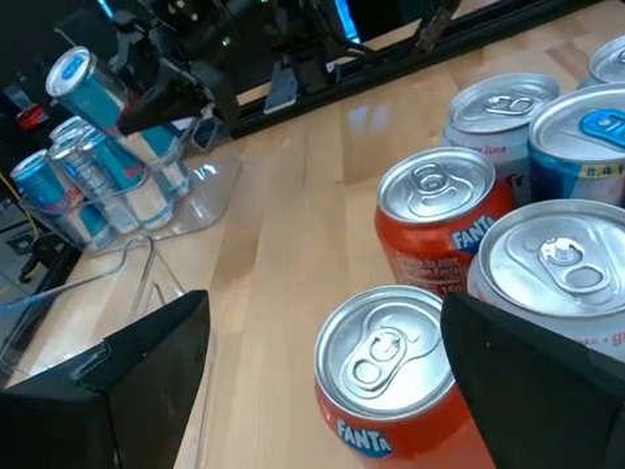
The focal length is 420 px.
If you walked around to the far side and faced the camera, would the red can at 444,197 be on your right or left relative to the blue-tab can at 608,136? right
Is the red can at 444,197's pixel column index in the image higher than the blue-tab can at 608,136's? no
